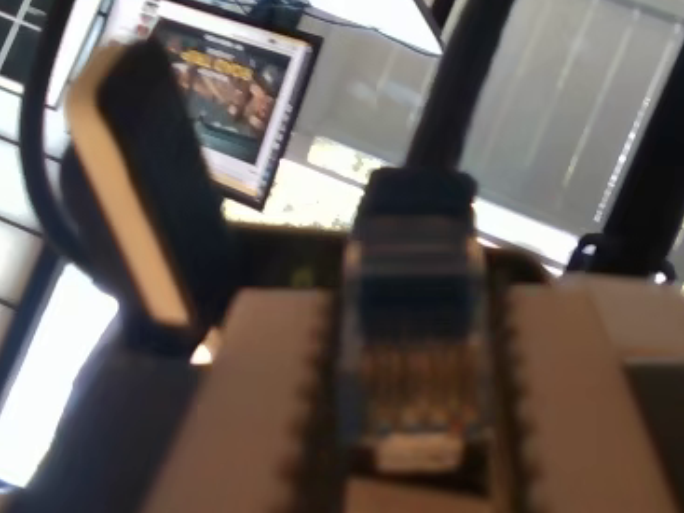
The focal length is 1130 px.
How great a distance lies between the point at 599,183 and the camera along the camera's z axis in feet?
10.454

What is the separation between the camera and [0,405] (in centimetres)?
272.9

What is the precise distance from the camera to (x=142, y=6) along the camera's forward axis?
2.243 m

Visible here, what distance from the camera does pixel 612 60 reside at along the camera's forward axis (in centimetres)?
319.0

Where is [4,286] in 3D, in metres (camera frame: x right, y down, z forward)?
(-0.771, 0.071, 2.690)

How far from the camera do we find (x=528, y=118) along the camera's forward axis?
3249 millimetres

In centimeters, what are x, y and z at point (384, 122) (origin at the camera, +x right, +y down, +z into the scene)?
(12.5, -38.8, 331.5)

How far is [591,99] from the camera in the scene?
3.203m

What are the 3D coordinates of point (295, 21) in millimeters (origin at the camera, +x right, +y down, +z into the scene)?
(-87, -449, 2226)

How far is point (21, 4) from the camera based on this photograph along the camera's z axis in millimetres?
2486

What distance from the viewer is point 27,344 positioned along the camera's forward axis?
270.6 centimetres

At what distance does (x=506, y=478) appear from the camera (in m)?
0.091
